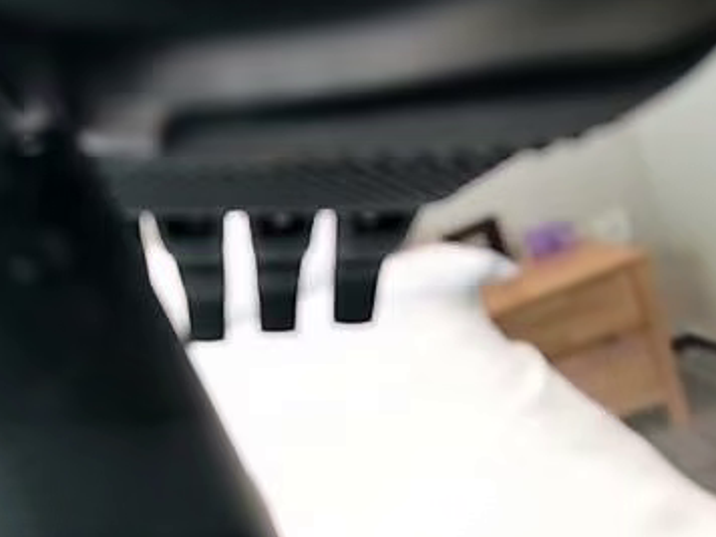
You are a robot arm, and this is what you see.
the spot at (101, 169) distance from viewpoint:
2.5 inches
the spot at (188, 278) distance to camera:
4.5 inches
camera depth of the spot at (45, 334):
2.2 inches
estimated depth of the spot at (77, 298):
2.2 inches
